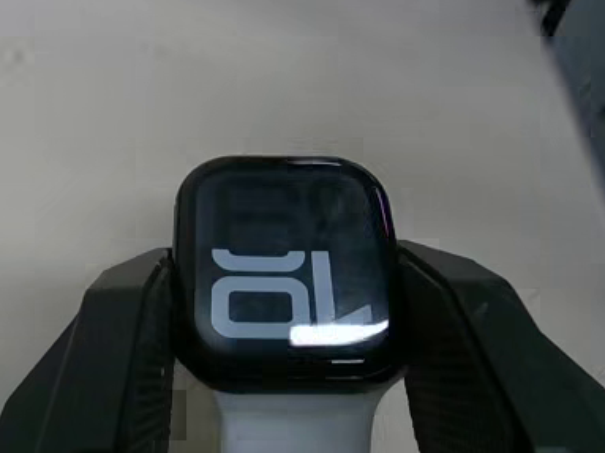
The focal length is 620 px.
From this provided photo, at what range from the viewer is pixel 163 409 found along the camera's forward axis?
3.16 inches

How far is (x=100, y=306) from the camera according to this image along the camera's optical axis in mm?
74

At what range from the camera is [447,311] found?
0.253 feet

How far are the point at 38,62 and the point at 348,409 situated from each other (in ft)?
0.490

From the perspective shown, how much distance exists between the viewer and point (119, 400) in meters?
0.061

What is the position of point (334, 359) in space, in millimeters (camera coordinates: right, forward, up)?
(4, 84, -18)

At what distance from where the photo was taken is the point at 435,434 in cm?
8.1

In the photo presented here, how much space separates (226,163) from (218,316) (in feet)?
0.092

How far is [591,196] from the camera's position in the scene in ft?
0.767

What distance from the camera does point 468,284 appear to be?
8.0 cm

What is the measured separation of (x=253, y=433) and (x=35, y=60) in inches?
5.75

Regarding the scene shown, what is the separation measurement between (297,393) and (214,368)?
12 mm

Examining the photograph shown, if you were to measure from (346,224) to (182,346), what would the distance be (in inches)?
1.21

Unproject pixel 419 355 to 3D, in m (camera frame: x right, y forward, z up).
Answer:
(0.016, 0.087, -0.018)

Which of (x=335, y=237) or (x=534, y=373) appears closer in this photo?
(x=534, y=373)

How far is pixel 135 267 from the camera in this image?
8.9 cm

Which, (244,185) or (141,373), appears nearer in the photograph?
(141,373)

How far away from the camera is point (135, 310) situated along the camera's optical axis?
7.4cm

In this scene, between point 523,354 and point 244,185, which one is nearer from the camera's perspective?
point 523,354

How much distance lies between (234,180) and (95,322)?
0.037 meters

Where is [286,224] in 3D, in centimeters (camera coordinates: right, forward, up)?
(-0.3, 9.6, 0.0)
